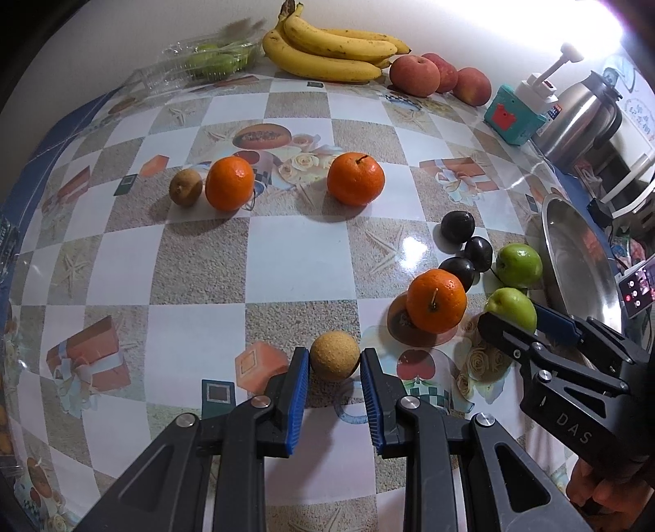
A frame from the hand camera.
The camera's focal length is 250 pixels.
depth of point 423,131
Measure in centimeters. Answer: I'd estimate 23.1 centimeters.
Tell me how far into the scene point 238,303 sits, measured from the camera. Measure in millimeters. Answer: 140 millimeters or so.
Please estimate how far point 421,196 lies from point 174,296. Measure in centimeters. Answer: They're about 20.1 centimeters apart.
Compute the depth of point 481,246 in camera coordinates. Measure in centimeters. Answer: Point 481,246 sits about 16.1 centimeters away.
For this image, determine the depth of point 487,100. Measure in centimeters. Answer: Approximately 28.9 centimeters.
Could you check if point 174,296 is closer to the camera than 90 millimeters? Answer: Nope.
